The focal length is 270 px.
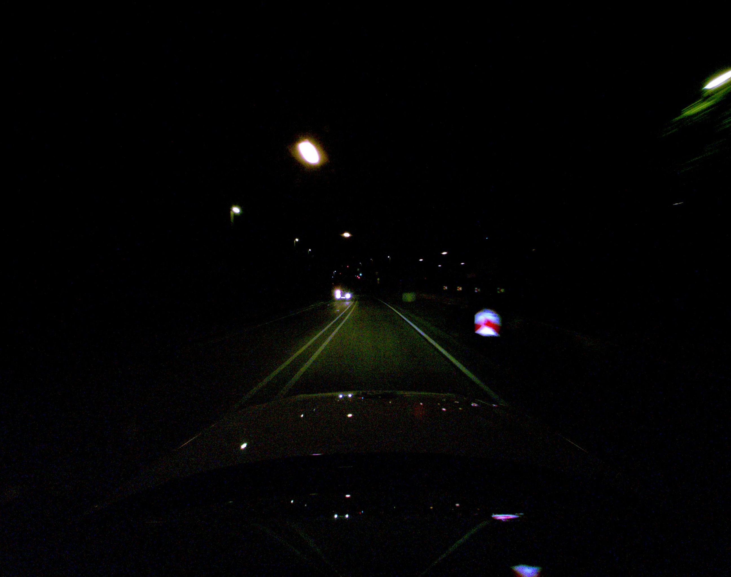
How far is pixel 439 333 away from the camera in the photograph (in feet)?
28.5

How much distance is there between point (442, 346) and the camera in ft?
23.4

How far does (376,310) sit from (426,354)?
13.5 meters

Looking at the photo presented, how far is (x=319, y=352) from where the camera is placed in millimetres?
6762

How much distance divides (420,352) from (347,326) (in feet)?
17.4

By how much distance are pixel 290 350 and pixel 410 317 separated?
28.1 ft

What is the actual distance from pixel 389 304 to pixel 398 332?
16634 mm

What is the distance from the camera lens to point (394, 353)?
642 centimetres

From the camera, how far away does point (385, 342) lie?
787 centimetres

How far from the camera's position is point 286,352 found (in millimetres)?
6722

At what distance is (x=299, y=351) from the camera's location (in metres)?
6.78

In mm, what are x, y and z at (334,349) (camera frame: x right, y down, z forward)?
(-922, 1575, 7011)

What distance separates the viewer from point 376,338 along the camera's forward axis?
8.43 metres

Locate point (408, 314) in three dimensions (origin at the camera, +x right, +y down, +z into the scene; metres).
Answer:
(2.19, 1.55, 15.76)

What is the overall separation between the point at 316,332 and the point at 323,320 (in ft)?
13.0

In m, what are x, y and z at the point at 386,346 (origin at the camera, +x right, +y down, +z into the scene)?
(0.43, 1.58, 7.31)

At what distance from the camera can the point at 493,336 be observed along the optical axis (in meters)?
6.69
